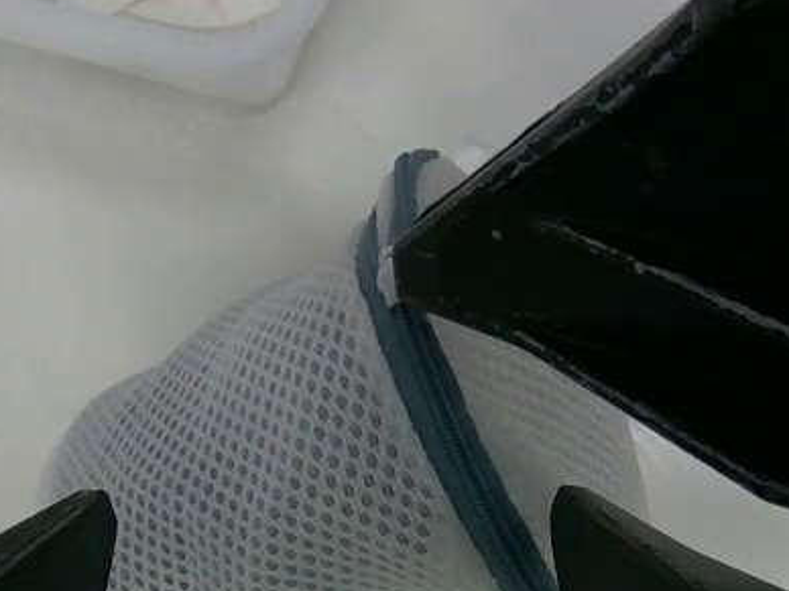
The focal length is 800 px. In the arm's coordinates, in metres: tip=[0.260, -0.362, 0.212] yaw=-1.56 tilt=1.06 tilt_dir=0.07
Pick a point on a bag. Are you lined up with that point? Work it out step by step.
Bag: at (334, 476)
Spot straight below the gripper: (336, 512)
Offset right in the picture ≈ 0.000 m
Offset up in the picture ≈ 0.008 m
Picture right, in the arm's axes = (cos(yaw), sin(yaw)) = (cos(-1.56), sin(-1.56)) = (0.011, -1.000)
Picture up, in the arm's axes = (-sin(yaw), cos(yaw)) = (1.000, 0.011)
Move = offset right × picture right + offset up × picture up = 0.000 × (0.011, -1.000) + 0.008 × (1.000, 0.011) = (0.008, 0.000) m
Target = tip + move = (0.260, -0.362) + (0.008, 0.000) = (0.268, -0.362) m
Distance to move = √(0.008² + 0.000²) = 0.008 m
Lined up (within 0.02 m)? 0.008 < 0.02, so yes
